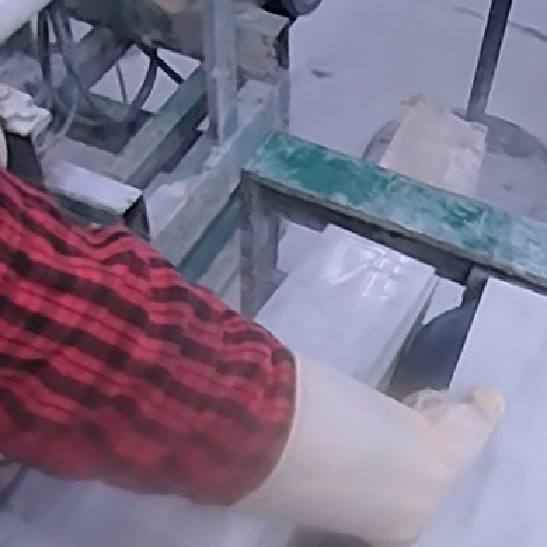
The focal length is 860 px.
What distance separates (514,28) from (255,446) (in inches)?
74.28

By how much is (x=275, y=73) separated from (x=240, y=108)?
0.273 feet

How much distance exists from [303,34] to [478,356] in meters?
1.559

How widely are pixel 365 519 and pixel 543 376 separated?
22.0cm

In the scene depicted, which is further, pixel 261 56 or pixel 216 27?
pixel 261 56

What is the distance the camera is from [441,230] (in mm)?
732

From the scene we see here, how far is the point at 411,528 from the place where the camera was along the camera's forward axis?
1.555 ft

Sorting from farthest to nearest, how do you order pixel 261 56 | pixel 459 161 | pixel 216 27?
pixel 261 56 → pixel 216 27 → pixel 459 161

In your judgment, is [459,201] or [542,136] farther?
[542,136]

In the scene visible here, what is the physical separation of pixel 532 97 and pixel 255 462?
1749mm

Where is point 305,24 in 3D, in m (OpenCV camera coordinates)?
(0.076, -0.587, 2.039)

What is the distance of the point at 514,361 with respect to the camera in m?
0.611

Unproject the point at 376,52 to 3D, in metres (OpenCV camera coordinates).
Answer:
(0.236, -0.504, 1.957)

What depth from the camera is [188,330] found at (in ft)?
1.289

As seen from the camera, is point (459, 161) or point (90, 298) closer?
point (90, 298)

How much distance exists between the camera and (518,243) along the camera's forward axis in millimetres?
726

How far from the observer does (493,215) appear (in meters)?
0.743

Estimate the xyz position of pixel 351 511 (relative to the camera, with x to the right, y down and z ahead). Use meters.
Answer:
(0.040, 0.123, 0.441)

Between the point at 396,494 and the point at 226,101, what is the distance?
0.887 metres

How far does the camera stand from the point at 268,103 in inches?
53.46

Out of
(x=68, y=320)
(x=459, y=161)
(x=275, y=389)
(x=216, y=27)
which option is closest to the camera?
(x=68, y=320)

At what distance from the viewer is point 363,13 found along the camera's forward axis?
2.042 meters

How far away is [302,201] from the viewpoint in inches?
30.77
